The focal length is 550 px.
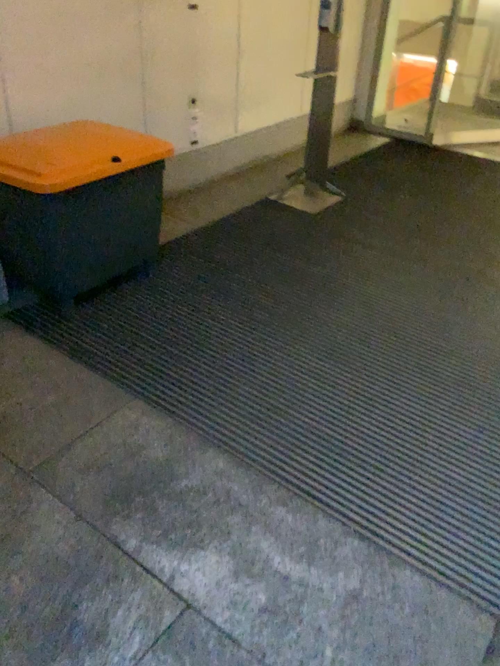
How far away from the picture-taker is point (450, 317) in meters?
2.78

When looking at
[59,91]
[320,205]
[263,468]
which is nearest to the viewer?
[263,468]

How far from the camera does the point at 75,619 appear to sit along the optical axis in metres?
1.42

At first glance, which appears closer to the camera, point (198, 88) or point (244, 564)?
point (244, 564)

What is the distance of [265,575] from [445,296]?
1.91 m

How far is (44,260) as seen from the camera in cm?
238

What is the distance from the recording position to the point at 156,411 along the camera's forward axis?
209 centimetres

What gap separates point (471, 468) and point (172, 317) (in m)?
1.46

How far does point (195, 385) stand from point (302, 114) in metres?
3.47

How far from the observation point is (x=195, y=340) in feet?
8.21

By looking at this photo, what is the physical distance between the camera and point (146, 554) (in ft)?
5.19

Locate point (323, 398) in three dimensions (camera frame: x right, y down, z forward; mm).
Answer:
(296, 289, 2211)

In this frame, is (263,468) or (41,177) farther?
(41,177)

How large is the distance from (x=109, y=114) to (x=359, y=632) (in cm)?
287

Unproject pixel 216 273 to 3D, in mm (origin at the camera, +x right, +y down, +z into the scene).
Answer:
(-180, -290, 3037)

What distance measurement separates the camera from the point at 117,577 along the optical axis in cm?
152

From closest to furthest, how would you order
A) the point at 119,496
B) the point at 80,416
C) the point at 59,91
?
the point at 119,496 < the point at 80,416 < the point at 59,91

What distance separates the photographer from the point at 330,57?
3520 mm

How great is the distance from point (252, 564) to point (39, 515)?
2.18ft

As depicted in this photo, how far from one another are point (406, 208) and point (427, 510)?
2.71 metres

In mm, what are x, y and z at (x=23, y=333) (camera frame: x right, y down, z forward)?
(-1009, 32, 2471)

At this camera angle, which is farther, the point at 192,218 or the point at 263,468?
the point at 192,218

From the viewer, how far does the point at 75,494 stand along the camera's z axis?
1.75 meters
